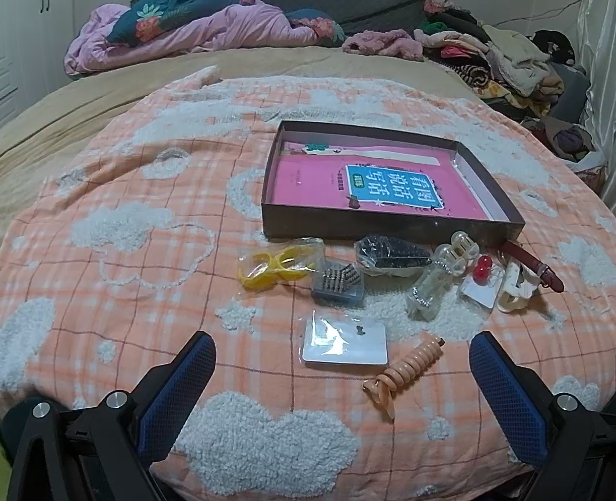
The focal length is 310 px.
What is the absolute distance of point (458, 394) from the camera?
210 millimetres

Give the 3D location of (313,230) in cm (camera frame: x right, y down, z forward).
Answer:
(0.5, -2.0, 30.6)

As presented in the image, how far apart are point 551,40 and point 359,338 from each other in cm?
239.9

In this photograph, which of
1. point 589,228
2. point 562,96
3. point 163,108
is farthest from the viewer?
point 562,96

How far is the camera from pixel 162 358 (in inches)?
8.67

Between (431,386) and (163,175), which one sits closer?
(431,386)

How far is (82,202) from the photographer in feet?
1.135

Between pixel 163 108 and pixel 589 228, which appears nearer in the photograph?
pixel 589 228

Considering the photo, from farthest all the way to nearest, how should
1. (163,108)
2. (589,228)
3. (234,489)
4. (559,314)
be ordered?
(163,108)
(589,228)
(559,314)
(234,489)

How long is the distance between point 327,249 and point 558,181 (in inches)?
21.30

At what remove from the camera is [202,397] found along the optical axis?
8.08 inches

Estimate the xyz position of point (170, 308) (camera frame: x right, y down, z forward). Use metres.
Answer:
(-0.120, 0.050, 0.249)

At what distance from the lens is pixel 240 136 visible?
46.6 centimetres

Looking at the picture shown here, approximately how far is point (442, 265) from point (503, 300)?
76 millimetres

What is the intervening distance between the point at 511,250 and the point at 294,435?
0.291 meters

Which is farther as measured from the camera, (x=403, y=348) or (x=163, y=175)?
(x=163, y=175)

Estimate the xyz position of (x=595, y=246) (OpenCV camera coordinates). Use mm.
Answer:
(459, -7, 339)

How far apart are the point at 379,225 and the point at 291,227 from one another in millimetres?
86

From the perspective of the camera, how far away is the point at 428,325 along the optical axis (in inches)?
10.06

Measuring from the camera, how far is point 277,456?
19.1cm

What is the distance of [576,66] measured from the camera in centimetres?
117.4

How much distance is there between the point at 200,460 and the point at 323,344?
0.445 ft

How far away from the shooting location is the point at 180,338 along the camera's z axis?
0.232 metres
